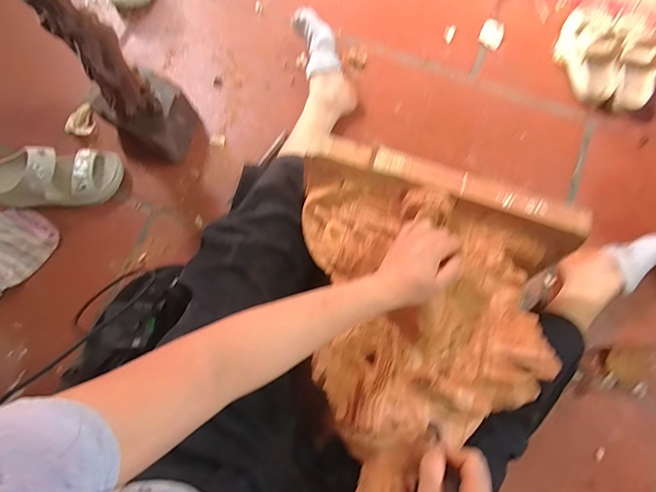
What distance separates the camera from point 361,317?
0.442 m

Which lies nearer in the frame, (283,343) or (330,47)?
(283,343)

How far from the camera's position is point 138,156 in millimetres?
791

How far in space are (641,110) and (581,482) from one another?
29.49 inches

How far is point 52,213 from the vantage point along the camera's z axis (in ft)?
2.445

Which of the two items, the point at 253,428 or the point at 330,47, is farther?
the point at 330,47

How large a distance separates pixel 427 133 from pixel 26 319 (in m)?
0.871

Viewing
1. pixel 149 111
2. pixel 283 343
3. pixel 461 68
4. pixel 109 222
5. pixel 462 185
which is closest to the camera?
pixel 283 343

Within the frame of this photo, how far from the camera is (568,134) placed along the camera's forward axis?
0.801 metres

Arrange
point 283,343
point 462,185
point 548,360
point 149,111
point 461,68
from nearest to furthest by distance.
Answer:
1. point 283,343
2. point 548,360
3. point 462,185
4. point 149,111
5. point 461,68

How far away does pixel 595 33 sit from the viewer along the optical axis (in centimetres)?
76.3

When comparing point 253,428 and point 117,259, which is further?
point 117,259

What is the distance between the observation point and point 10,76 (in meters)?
1.068

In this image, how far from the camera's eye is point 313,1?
863 mm

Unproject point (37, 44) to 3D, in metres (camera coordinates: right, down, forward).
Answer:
(-0.844, -0.584, 1.079)

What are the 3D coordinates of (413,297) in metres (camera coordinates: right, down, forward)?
(0.103, 0.062, 0.458)

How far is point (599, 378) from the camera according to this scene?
2.222 ft

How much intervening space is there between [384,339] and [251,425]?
24.2cm

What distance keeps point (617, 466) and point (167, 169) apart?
3.248ft

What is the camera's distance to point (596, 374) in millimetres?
684

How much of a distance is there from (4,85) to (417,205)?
1.252 metres

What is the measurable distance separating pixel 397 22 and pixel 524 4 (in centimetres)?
29.7

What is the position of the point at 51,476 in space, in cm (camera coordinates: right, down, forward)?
(-14.3, 11.9, 19.4)
